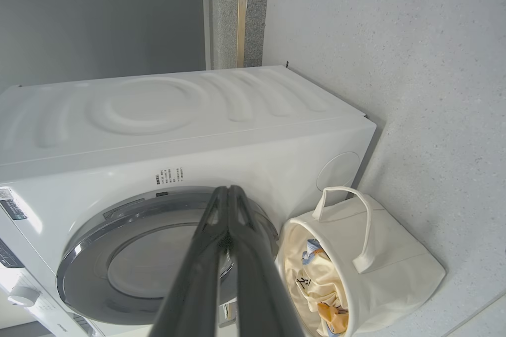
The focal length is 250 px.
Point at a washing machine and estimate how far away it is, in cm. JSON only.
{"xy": [65, 188], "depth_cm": 38.9}
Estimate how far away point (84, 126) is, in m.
0.435
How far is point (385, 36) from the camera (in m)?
0.484
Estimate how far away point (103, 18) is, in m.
0.958
